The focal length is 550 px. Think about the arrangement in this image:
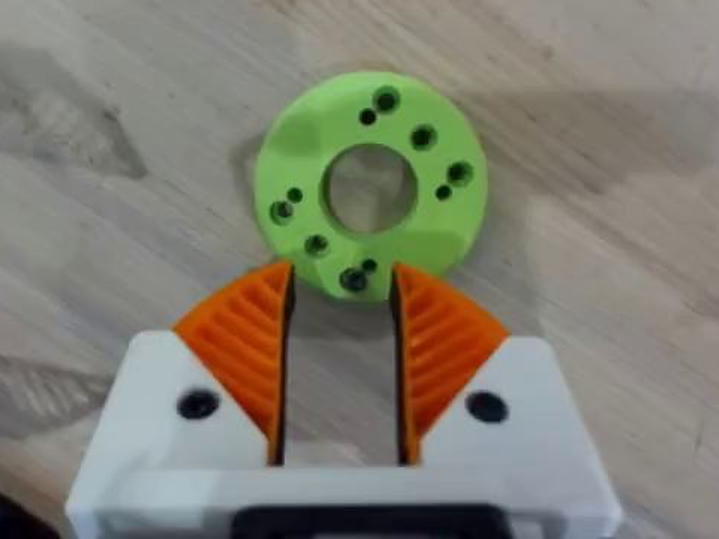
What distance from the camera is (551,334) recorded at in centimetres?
24.2

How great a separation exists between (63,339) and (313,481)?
0.189 m

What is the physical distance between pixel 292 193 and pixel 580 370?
146 mm

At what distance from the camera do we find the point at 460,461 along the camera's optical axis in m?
0.126

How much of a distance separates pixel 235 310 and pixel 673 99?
0.610ft

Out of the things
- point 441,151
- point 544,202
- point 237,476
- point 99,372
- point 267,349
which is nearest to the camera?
point 237,476

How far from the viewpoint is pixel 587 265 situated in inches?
9.27

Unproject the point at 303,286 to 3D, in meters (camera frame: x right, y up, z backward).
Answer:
(-0.025, -0.008, -0.242)

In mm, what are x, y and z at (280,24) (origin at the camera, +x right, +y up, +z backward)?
(-32, 99, -218)

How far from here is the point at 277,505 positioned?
0.112 meters

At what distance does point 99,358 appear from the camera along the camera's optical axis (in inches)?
9.96

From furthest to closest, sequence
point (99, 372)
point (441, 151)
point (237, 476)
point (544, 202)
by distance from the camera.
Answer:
point (99, 372) > point (544, 202) > point (441, 151) > point (237, 476)

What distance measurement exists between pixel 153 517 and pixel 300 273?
0.390 ft

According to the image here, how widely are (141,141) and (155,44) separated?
0.133ft

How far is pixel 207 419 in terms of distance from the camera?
0.135 meters

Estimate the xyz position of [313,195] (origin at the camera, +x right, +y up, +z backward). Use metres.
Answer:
(-0.018, 0.029, -0.213)

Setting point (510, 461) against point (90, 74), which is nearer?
point (510, 461)

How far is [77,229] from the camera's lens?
239 mm

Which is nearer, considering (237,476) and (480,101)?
(237,476)

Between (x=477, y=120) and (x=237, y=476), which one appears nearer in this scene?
(x=237, y=476)

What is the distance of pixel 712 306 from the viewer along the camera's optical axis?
23.7 cm

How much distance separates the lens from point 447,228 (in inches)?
8.57
